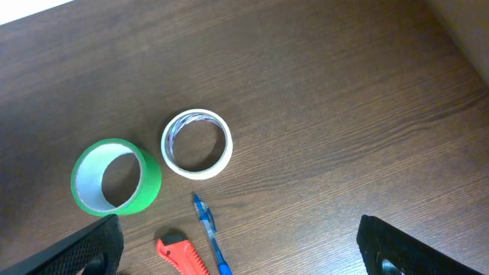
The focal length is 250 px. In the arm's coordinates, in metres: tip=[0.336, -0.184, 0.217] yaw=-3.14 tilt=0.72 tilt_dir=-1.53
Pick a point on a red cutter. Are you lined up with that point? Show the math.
Red cutter: at (176, 249)
Where the gripper would land if lowered straight down: (248, 216)
Gap right in the picture ≈ -0.085 m
Gap up in the picture ≈ -0.037 m
Picture right, in the arm's axes = (cos(yaw), sin(yaw)) = (cos(-3.14), sin(-3.14)) = (-1.000, -0.002)
Picture up, in the arm's axes = (-sin(yaw), cos(yaw)) = (0.002, -1.000)
Move = gap right × picture right + gap up × picture up = -0.085 × (-1.000, -0.002) + (-0.037) × (0.002, -1.000) = (0.085, 0.037) m
Target = tip + move = (0.336, -0.184) + (0.085, 0.037) = (0.421, -0.147) m
Distance to move = √(0.085² + 0.037²) = 0.093 m
Lined up (within 0.02 m)? 0.093 ≥ 0.02, so no
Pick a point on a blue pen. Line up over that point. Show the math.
Blue pen: at (202, 210)
Where the gripper would land if lowered straight down: (248, 216)
Gap right in the picture ≈ -0.057 m
Gap up in the picture ≈ 0.007 m
Picture right, in the arm's axes = (cos(yaw), sin(yaw)) = (cos(-3.14), sin(-3.14)) = (-1.000, -0.002)
Picture up, in the arm's axes = (-sin(yaw), cos(yaw)) = (0.002, -1.000)
Move = gap right × picture right + gap up × picture up = -0.057 × (-1.000, -0.002) + 0.007 × (0.002, -1.000) = (0.057, -0.007) m
Target = tip + move = (0.336, -0.184) + (0.057, -0.007) = (0.393, -0.191) m
Distance to move = √(0.057² + (-0.007)²) = 0.057 m
Lined up already (within 0.02 m)? 0.057 ≥ 0.02, so no
